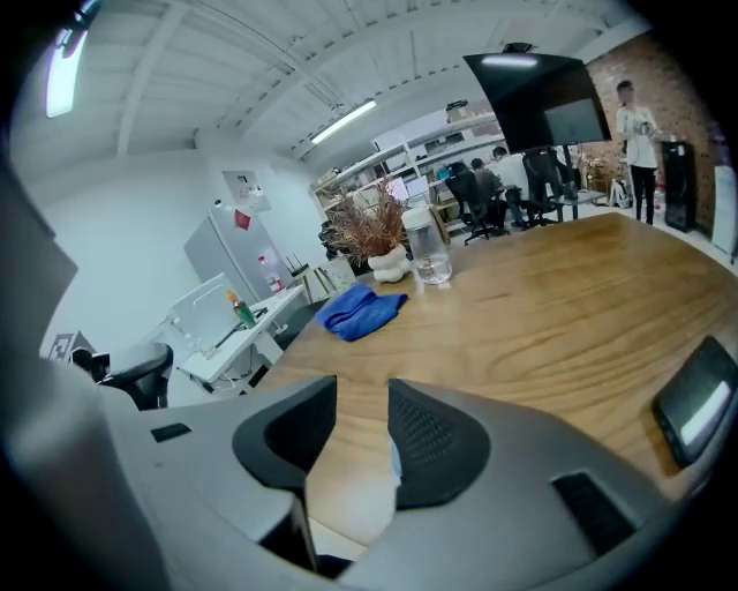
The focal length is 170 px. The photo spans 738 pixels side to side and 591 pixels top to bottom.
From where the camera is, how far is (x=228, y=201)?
4.785 feet

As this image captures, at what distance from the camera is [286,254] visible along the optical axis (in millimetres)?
2139

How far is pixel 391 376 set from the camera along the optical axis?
219mm

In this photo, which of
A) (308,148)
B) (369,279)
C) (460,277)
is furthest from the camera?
(308,148)

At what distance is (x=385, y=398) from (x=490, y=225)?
293.4 cm

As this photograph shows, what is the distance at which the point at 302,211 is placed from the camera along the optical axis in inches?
108.61

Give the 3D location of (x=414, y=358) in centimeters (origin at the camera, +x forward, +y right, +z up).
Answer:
(22.9, 6.6, -8.9)

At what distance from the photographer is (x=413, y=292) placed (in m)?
0.387

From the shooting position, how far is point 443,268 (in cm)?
35.1

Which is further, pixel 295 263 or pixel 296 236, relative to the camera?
pixel 296 236

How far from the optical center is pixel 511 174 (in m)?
1.569

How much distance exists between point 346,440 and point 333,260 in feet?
1.423

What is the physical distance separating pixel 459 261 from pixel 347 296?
29.9 centimetres

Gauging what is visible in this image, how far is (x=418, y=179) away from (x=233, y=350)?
9.619 ft

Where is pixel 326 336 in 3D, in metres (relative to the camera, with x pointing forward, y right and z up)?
(0.382, -0.091, -0.095)

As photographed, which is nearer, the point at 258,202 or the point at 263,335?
the point at 263,335

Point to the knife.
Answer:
(396,454)

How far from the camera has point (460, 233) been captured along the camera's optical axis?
2.876 m
